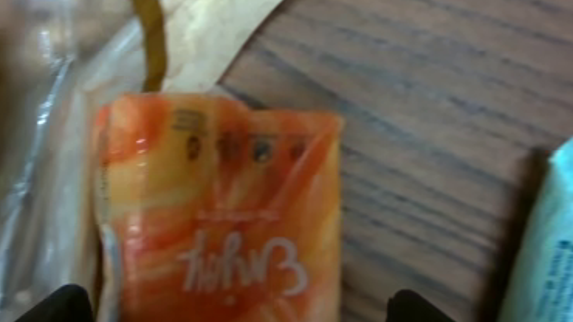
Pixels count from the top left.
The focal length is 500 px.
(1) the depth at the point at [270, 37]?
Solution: I'd estimate 13.3 cm.
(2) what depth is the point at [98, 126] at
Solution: Maybe 10.3 cm.
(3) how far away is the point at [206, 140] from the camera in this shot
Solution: Around 8.8 cm.
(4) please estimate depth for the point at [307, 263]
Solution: Around 9.7 cm.
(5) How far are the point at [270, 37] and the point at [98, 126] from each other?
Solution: About 5.3 cm, straight-line.
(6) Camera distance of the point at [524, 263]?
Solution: The camera is 12.0 cm from the point at [524, 263].
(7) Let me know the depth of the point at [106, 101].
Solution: That's 10.9 cm.
